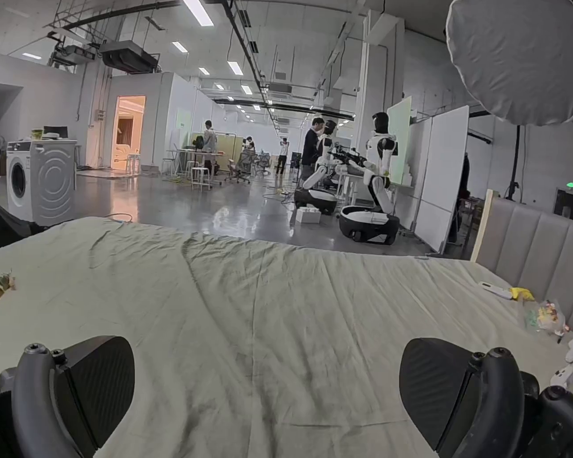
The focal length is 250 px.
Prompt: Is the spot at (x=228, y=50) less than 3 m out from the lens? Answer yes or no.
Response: No

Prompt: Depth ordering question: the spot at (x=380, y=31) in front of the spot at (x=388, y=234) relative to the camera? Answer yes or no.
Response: No

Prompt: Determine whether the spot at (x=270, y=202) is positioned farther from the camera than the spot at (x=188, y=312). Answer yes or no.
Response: Yes

